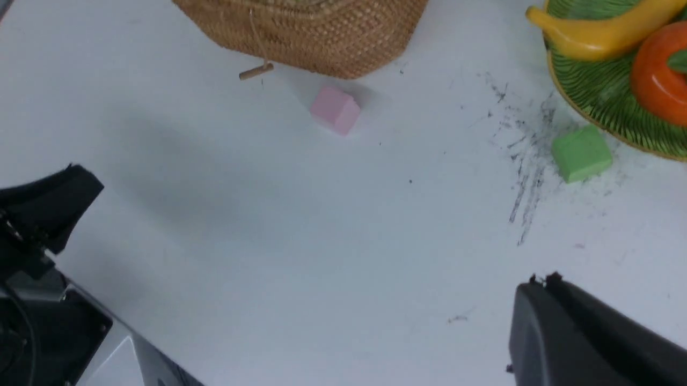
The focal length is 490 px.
Suppose the fingers open to 3 cm. Is the pink cube seen at (335, 110) too wide to slip between them?
yes

which direction does the plate seen at (592, 82) need to be dragged to reach the tan wicker basket seen at (337, 38), right or left?
left

If the persimmon stays put, which way does the pink cube seen at (335, 110) go to reach it, right or left?
right

Which direction in the image, down or up, should the pink cube seen at (335, 110) be moved toward the tan wicker basket seen at (337, 38)?
up

